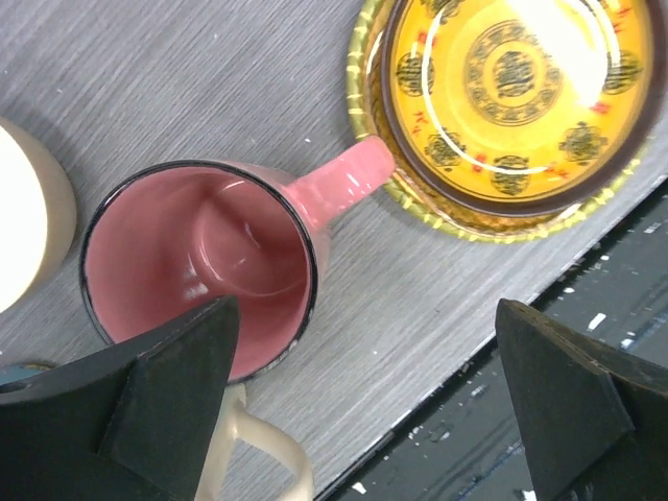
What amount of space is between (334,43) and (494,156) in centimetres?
11.3

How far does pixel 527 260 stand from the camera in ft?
0.92

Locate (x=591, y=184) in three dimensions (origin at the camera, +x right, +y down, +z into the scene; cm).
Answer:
(14.1, -3.6, 23.5)

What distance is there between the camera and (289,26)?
26.3 centimetres

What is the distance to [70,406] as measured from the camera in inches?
2.76

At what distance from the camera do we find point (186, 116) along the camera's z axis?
0.27m

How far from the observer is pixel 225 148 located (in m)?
0.28

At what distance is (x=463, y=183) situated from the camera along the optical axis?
246 mm

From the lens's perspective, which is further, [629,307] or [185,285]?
[629,307]

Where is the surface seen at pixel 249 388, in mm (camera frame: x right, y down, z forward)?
(-54, 91, 302)

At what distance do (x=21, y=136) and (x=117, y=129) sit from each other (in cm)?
5.3

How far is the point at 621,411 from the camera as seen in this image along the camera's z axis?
0.07m

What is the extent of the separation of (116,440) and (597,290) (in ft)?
0.95

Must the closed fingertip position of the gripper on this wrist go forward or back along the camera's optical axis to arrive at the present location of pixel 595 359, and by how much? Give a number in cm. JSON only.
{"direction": "back", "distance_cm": 6.4}

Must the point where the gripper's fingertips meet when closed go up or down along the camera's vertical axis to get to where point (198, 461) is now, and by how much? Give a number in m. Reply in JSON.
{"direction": "down", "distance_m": 0.036}

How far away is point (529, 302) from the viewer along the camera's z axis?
0.28 meters

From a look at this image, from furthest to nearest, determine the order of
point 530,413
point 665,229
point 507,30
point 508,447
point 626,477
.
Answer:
point 508,447
point 665,229
point 507,30
point 530,413
point 626,477

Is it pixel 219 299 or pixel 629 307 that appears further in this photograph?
pixel 629 307

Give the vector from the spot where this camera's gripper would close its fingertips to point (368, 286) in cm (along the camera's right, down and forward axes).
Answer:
(1.3, 0.4, 13.8)

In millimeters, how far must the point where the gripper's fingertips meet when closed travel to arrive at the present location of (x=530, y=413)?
60

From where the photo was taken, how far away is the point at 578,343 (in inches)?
3.74

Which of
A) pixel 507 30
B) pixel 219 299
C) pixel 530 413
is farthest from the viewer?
pixel 507 30

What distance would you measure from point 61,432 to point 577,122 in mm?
261

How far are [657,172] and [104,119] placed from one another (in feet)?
1.11

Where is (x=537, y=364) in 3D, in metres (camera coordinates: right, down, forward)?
(0.050, 0.028, 0.107)

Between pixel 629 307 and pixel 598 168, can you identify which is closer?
pixel 598 168

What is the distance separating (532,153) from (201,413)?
21.4 cm
